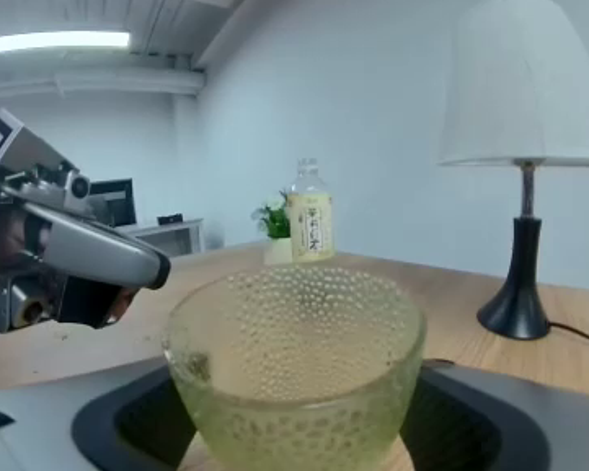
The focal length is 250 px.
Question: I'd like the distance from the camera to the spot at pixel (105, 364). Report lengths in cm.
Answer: Estimated at 23.9cm.

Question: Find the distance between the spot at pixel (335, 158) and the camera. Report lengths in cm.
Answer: 130.3cm or so.

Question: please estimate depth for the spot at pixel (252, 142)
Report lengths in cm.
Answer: Estimated at 190.6cm.

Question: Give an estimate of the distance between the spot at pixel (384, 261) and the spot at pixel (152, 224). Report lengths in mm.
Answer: 2641mm or so.

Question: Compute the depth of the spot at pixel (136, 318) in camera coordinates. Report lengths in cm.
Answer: It's about 35.9cm away.

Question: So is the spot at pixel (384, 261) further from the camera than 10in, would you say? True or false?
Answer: True

